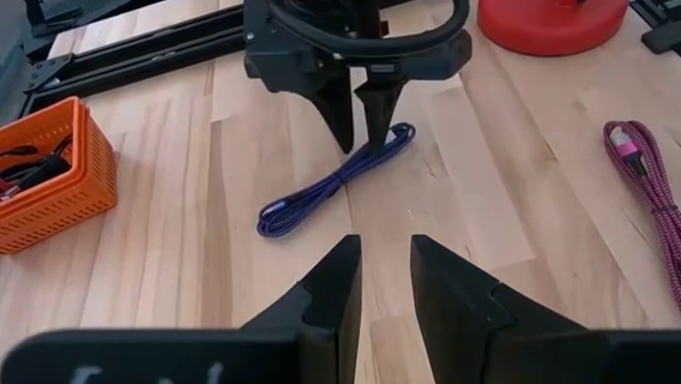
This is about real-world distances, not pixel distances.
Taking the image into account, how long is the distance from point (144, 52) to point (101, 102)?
0.093m

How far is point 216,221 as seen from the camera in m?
0.377

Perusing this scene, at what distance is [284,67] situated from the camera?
0.263 metres

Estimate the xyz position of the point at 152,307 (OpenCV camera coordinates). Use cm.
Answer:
(-16.4, 10.1, 34.4)

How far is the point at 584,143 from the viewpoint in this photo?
32.9cm

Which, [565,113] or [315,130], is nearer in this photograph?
[565,113]

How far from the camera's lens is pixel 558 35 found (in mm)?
372

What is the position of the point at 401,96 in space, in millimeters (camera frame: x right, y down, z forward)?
(64, -101, 407)

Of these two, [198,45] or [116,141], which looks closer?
[116,141]

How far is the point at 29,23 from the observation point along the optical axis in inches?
41.27

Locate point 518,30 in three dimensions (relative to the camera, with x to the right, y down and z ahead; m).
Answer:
(0.183, -0.166, 0.388)

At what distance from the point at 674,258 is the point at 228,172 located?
1.253ft

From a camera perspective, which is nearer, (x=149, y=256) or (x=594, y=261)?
(x=594, y=261)

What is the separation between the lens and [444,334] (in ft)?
0.256

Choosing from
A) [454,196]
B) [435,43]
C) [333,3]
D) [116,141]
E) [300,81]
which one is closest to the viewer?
[435,43]

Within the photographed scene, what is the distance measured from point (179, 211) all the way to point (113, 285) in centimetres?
8.8

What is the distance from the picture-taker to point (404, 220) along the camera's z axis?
1.089ft

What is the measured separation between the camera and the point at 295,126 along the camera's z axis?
0.419m

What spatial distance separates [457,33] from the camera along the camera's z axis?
0.800 ft

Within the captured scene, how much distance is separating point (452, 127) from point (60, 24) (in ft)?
3.650

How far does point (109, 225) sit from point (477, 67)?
41.7cm

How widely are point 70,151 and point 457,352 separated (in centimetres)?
47.0

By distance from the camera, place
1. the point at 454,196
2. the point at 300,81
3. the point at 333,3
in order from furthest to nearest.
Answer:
the point at 454,196 → the point at 300,81 → the point at 333,3
